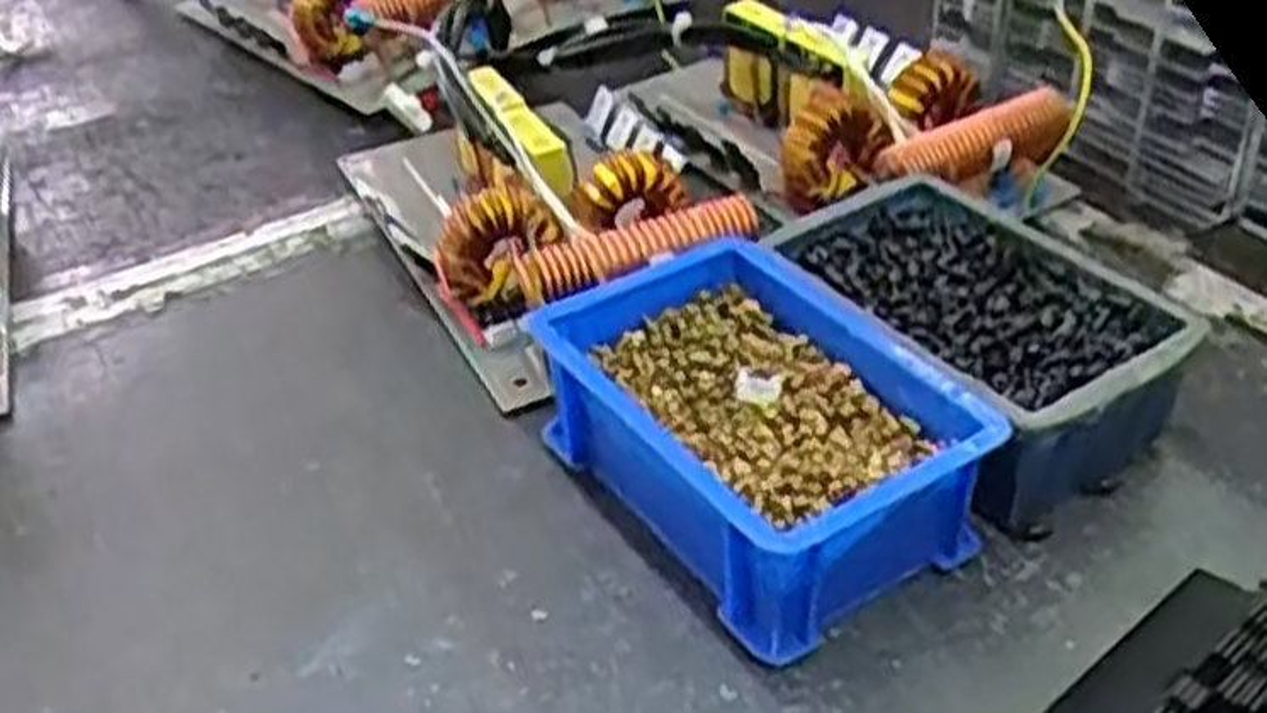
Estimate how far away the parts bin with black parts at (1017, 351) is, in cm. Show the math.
Opposite edges: (880, 183), (1116, 481)
Actual size ≈ 14.3 cm
Size in the image = √((1116 - 880)² + (481 - 183)²) = 380 px
Focal length ≈ 1360 px
Depth = focal length × actual size / size in the image = 1360 × 14.3 / 380 = 51.2 cm
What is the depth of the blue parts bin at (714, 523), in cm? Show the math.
Opposite edges: (650, 266), (947, 570)
Actual size ≈ 14.7 cm
Size in the image = √((947 - 650)² + (570 - 266)²) = 425 px
Depth = focal length × actual size / size in the image = 1360 × 14.7 / 425 = 47.0 cm
